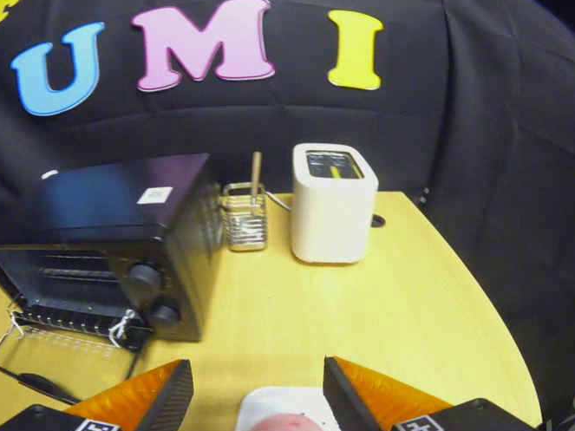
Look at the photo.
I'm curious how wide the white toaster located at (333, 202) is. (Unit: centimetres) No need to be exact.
Approx. 12 cm.
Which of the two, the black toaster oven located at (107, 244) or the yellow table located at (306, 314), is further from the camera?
The yellow table.
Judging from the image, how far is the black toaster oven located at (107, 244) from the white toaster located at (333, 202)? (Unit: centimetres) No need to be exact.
Approx. 30 cm.
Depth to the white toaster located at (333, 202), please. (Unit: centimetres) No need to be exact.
Approx. 40 cm.
